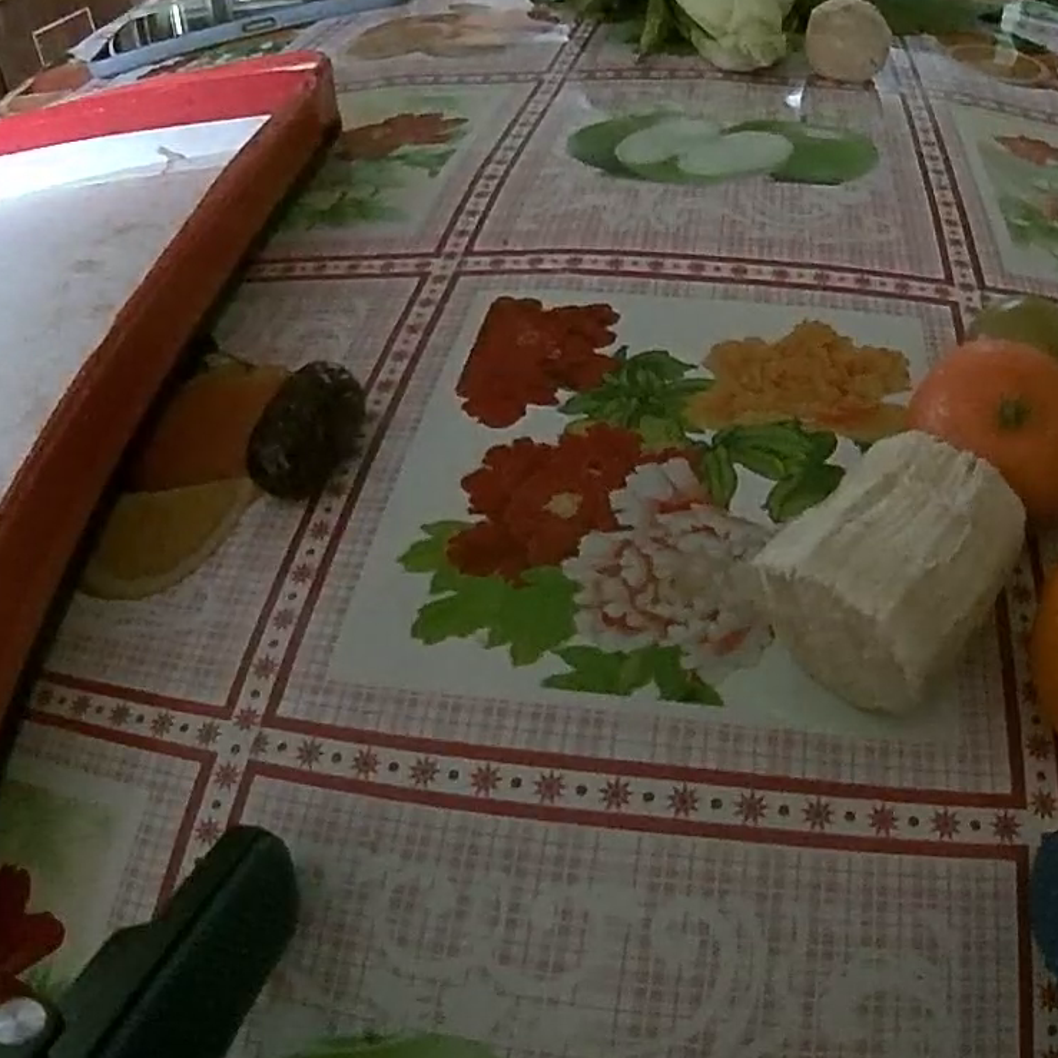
1. If the dark fruit at (304, 435) slid steadily rightward across the picture while the white chunk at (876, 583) stayed put, would their side-to-side gap shrink at first?
Yes.
2. If the dark fruit at (304, 435)'s image x-coordinate (increasing rightward) were mistakenly reported using the white chunk's, would the value be too small or too large?
Too large.
